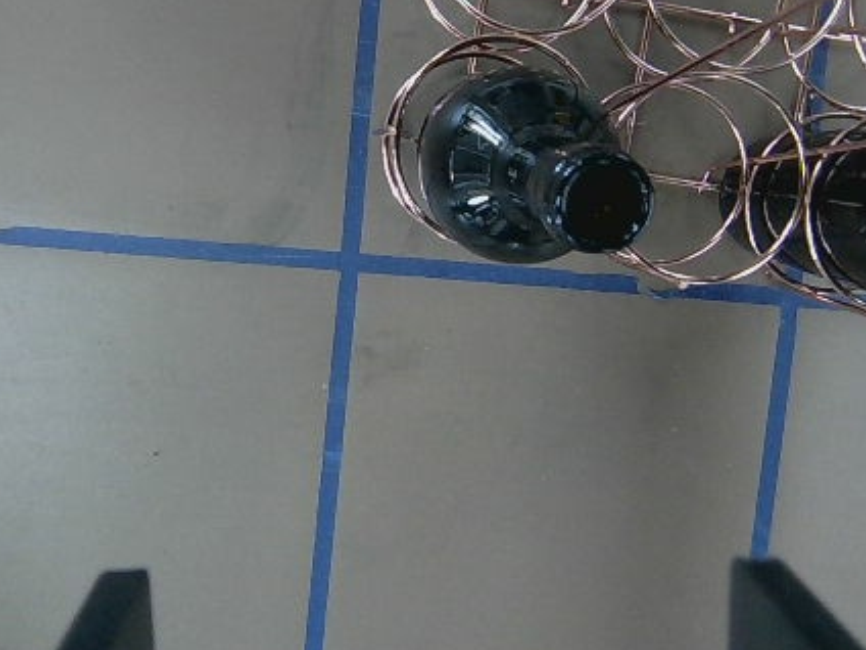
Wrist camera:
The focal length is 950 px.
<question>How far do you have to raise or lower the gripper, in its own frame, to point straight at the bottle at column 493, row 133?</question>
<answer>76 millimeters up</answer>
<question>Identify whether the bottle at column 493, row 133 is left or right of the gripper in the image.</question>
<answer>Right</answer>
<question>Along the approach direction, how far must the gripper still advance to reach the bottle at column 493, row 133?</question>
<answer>Around 168 millimeters</answer>
